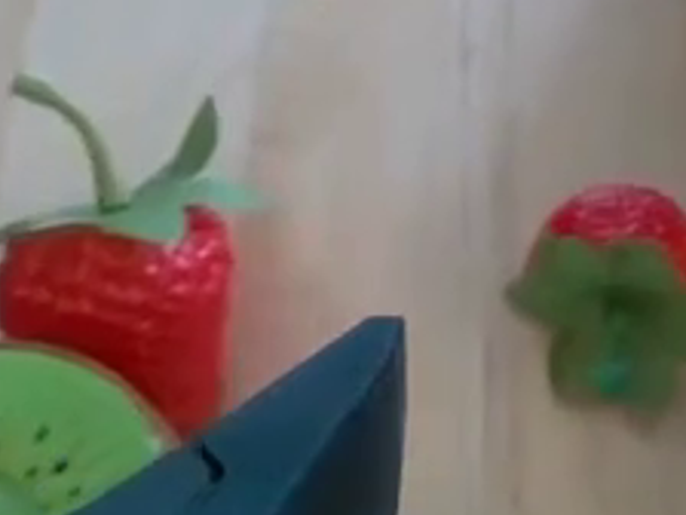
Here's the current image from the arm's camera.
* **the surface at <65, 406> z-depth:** 0.122 m
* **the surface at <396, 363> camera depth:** 0.095 m
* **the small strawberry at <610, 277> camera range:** 0.126 m
